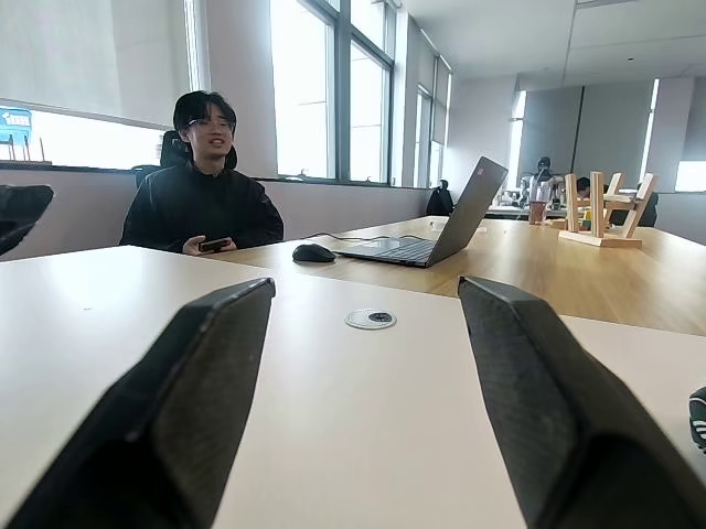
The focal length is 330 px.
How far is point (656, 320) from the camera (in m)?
0.419
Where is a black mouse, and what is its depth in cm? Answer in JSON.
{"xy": [310, 252], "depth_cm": 73.8}
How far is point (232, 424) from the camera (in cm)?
7.5
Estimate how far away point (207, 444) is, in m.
0.065
